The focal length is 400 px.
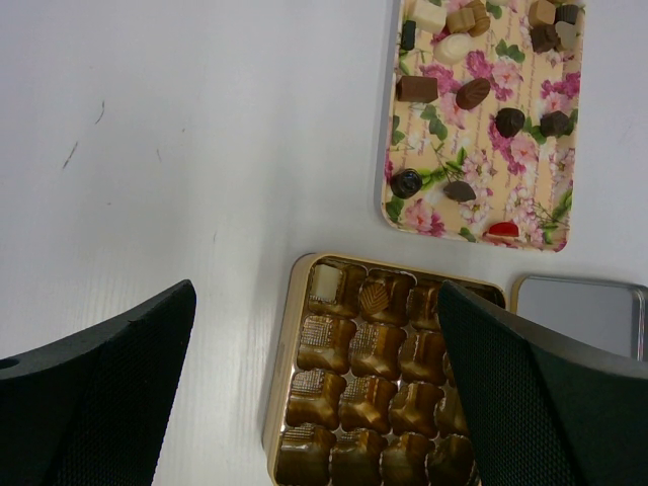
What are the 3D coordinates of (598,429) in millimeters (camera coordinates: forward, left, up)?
(64, -45, -30)

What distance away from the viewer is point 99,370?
0.085m

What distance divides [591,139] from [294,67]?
33.8 centimetres

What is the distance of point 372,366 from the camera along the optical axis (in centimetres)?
34.0

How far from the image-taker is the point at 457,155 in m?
0.389

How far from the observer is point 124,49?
31.6 cm

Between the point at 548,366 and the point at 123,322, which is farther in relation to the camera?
the point at 123,322

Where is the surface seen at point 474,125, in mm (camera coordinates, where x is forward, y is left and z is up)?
(395, -149, 120)

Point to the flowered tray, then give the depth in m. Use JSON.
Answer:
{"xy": [447, 217], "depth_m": 0.385}

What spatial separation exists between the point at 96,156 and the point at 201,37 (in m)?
0.131

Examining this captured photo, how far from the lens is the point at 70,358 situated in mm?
80

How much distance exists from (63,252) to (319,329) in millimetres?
209

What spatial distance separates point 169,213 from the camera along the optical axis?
0.322 metres

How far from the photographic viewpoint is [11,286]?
0.291 metres

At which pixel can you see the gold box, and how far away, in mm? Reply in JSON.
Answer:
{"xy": [281, 385], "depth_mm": 300}

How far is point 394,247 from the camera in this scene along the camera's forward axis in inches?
14.67

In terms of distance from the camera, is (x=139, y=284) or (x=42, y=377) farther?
(x=139, y=284)

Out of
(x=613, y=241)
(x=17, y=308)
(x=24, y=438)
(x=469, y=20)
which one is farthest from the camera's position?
(x=613, y=241)

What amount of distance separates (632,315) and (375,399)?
328 mm
